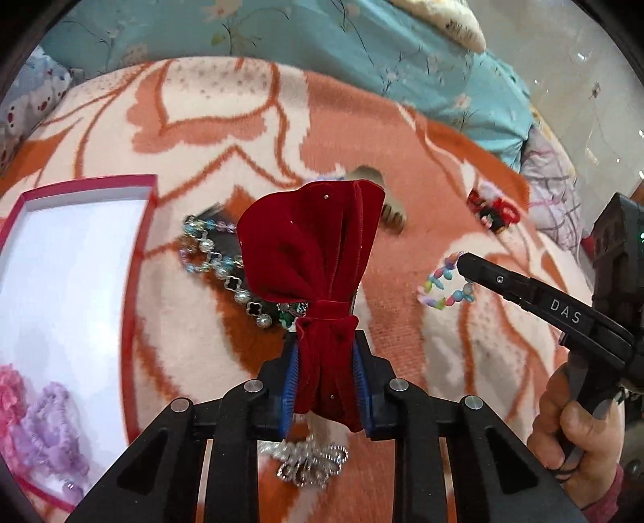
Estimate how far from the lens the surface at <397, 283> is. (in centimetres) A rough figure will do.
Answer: 25
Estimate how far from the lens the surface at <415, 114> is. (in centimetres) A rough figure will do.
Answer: 45
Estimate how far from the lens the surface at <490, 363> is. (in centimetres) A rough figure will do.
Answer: 22
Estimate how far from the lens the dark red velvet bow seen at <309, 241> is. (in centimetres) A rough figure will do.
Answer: 11
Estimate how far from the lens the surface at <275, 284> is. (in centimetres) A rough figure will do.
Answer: 11
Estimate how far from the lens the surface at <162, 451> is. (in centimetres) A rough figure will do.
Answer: 5
